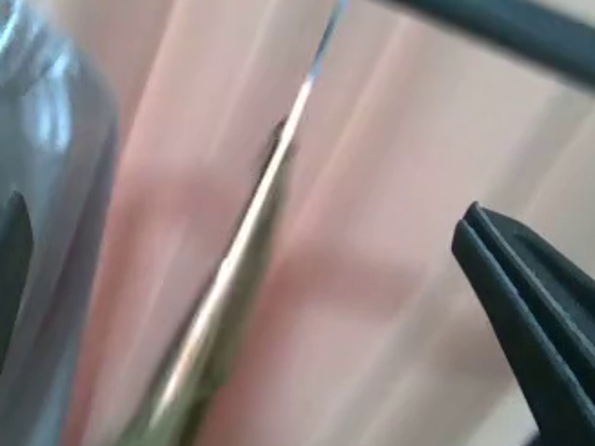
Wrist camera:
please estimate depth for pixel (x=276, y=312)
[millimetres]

603 millimetres

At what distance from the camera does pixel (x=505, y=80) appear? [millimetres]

482 millimetres

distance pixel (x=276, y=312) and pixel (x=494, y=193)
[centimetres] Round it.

23 centimetres

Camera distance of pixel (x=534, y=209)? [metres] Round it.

0.54 metres

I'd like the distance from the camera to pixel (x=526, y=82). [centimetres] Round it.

48 centimetres

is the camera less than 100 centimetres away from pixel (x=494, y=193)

yes

